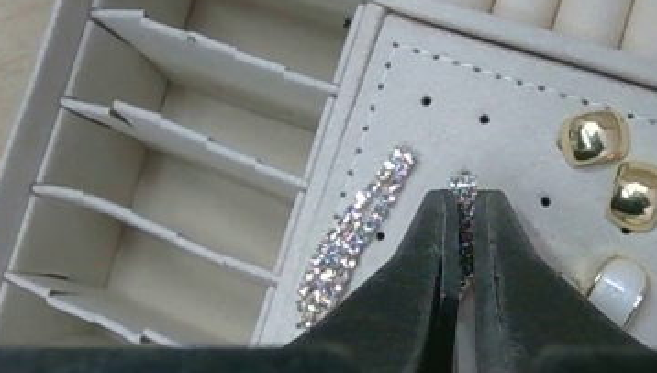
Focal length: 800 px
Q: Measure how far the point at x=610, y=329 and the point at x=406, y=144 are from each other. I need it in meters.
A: 0.081
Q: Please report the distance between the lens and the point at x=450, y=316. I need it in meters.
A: 0.088
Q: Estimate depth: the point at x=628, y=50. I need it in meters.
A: 0.151
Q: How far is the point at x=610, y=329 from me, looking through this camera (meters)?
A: 0.081
